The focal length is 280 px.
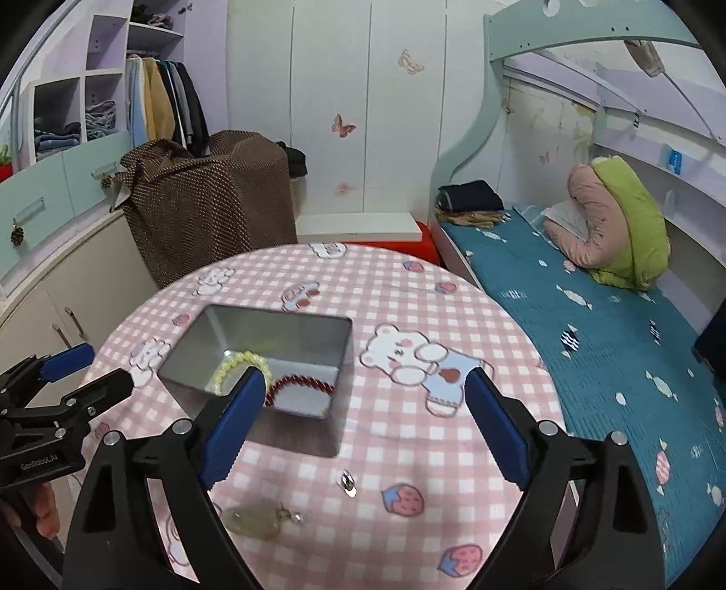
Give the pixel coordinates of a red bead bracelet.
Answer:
[304, 381]

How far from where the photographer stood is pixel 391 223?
1419mm

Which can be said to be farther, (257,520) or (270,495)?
(270,495)

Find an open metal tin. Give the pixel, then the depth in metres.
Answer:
[272,327], 0.245 metres

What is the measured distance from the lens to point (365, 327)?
1.041ft

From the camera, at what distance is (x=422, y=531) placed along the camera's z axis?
0.139m

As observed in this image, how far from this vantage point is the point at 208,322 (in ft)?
0.790

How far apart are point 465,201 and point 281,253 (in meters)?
1.087

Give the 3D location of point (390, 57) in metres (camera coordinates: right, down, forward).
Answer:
(0.138, -1.205, 1.034)

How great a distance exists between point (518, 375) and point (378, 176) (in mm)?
1392

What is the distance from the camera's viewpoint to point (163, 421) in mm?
198

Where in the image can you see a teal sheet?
(613,354)

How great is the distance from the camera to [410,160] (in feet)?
4.520

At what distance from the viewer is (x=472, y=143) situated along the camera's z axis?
1286 mm

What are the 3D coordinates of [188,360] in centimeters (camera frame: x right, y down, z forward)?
(-15.4, 5.8, 20.8)

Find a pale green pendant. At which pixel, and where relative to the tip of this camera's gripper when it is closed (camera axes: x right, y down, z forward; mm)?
(254,522), offset (-78, 125, 9)

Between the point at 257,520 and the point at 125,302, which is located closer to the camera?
the point at 257,520

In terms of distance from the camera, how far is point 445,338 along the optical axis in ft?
0.982

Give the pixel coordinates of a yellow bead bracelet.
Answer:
(236, 363)

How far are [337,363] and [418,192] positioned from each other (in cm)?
142.4

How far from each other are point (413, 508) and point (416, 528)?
0.68 inches

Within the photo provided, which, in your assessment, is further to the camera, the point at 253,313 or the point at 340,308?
the point at 340,308
